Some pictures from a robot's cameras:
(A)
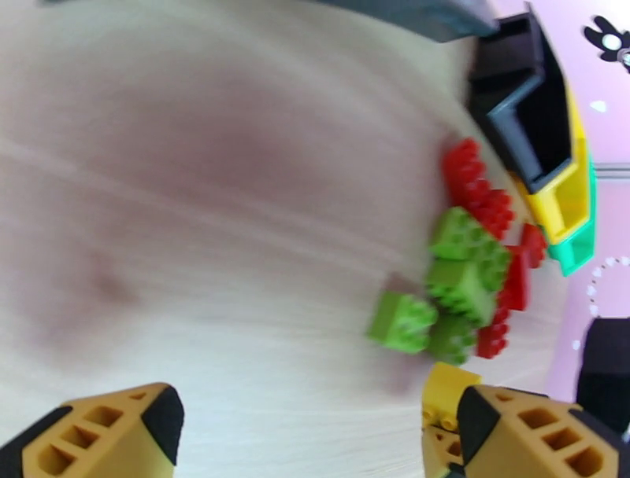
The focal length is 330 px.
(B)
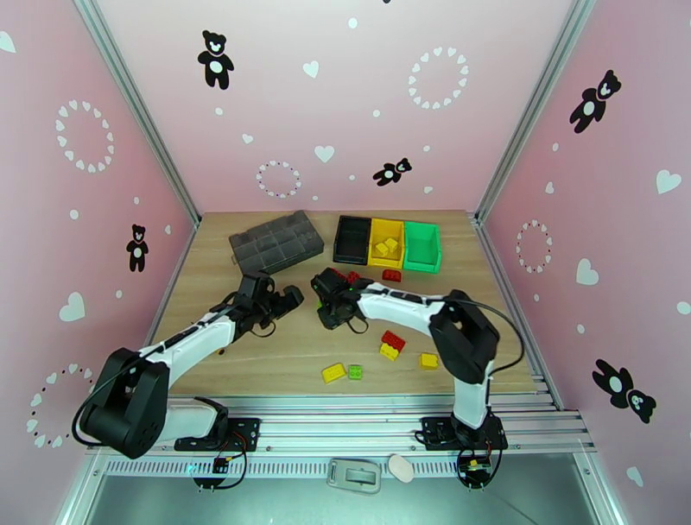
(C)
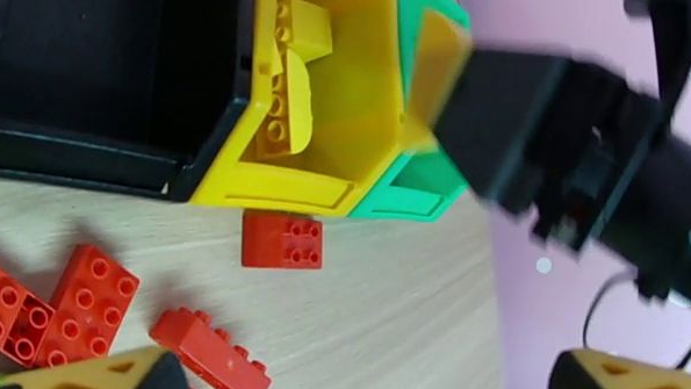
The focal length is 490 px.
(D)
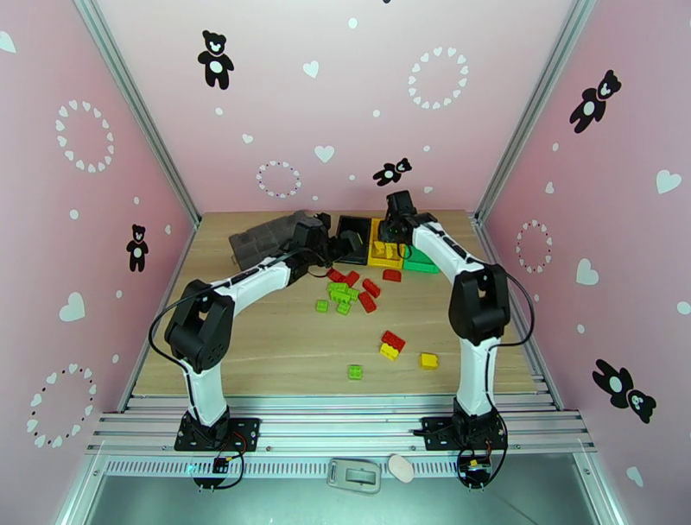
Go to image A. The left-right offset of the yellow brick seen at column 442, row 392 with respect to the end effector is 0.070 m right.
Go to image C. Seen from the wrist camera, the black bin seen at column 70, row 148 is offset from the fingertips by 0.118 m left.
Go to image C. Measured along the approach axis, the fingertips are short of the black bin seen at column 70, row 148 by 0.089 m.
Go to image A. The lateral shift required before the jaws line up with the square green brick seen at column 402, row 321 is 0.046 m right.
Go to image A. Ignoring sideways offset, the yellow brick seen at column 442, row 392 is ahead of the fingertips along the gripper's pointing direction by 0.050 m.
